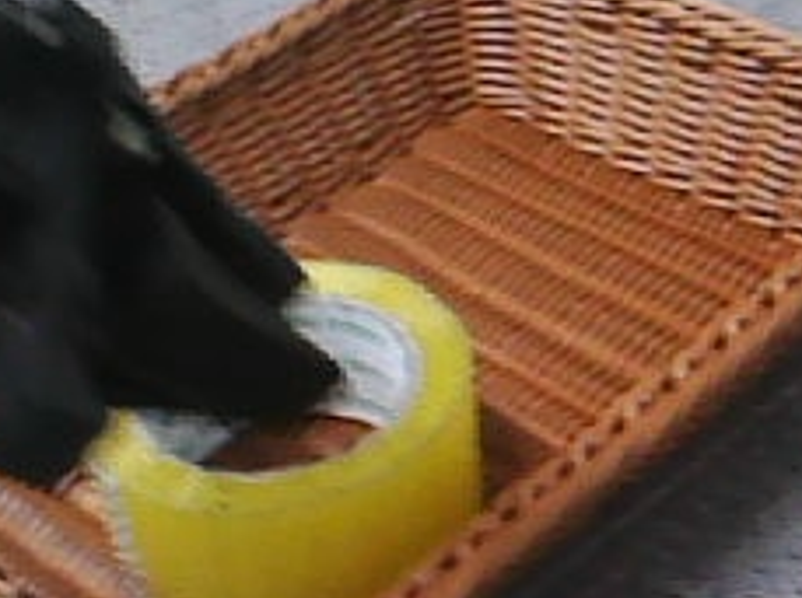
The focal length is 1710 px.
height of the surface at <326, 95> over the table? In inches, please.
1.6

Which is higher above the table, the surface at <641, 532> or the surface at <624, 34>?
surface at <624, 34>

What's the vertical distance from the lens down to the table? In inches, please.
14.7

